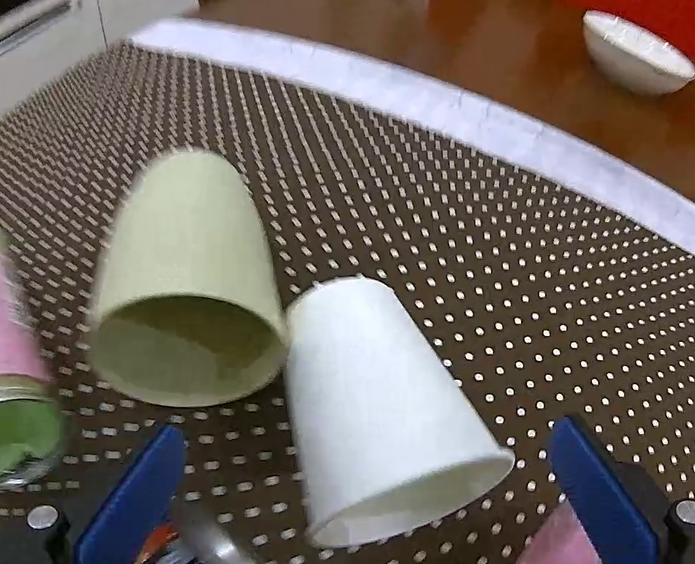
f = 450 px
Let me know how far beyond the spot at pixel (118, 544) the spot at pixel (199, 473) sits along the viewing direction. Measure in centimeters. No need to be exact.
10cm
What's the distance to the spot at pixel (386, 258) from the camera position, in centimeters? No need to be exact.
25cm
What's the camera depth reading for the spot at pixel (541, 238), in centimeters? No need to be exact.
27cm
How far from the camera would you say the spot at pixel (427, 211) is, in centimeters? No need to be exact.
27cm
